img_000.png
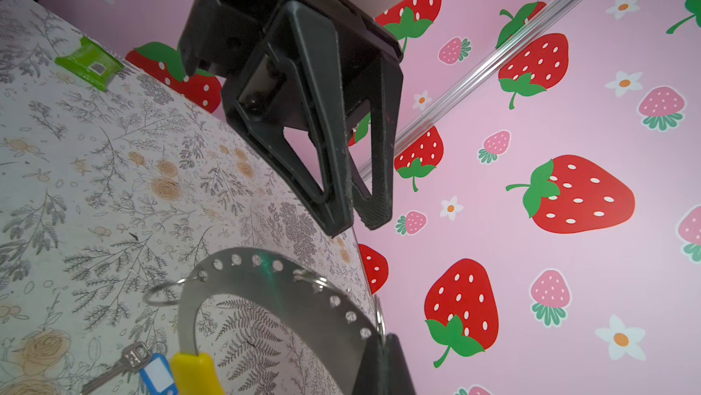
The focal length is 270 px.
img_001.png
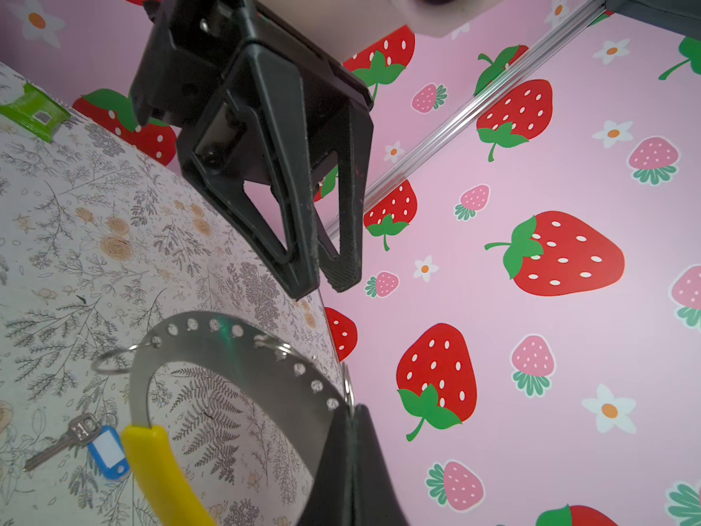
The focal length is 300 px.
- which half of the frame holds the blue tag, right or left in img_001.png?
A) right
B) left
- B)
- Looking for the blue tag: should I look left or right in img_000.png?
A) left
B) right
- A)
